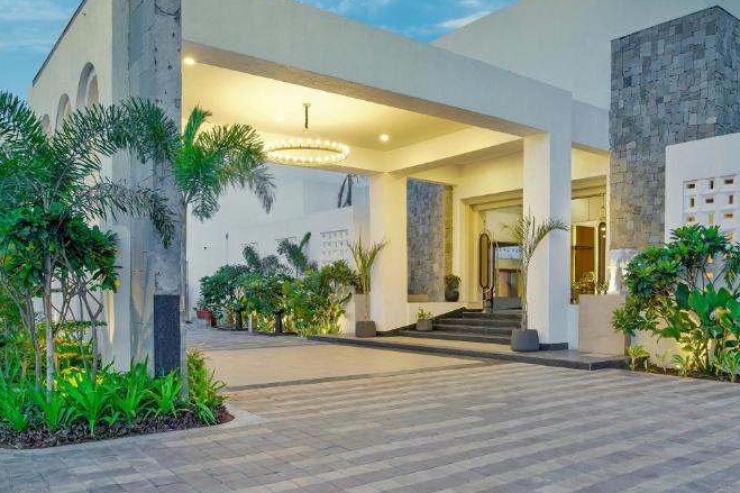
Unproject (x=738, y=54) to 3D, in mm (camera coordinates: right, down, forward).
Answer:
(7537, -3928, 12306)

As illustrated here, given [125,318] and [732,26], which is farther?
[732,26]

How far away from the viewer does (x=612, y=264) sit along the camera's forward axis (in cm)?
1240

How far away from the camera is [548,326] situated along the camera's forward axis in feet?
36.2

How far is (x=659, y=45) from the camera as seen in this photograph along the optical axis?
494 inches

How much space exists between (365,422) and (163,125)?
3396 mm

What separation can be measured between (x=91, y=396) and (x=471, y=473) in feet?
10.5

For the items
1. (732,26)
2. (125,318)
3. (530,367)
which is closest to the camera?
(125,318)

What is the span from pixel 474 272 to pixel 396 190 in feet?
13.5

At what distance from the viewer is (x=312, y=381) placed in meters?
8.24

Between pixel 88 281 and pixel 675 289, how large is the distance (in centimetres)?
792

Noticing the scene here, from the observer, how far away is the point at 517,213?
57.9 feet

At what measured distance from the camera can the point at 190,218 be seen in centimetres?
2539

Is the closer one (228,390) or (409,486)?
(409,486)

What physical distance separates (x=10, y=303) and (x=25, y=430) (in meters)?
1.96

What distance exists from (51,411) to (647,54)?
498 inches

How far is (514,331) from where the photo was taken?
10.9m

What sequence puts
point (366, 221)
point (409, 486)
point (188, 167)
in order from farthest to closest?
point (366, 221), point (188, 167), point (409, 486)

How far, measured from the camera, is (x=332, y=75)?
7979 mm

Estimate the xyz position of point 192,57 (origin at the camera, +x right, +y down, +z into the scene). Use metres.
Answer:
(-2.05, -2.18, 7.00)

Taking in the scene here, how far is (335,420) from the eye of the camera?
587cm

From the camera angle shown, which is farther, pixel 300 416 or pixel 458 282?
pixel 458 282

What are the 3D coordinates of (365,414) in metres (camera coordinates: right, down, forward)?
(-0.04, 1.67, 6.12)
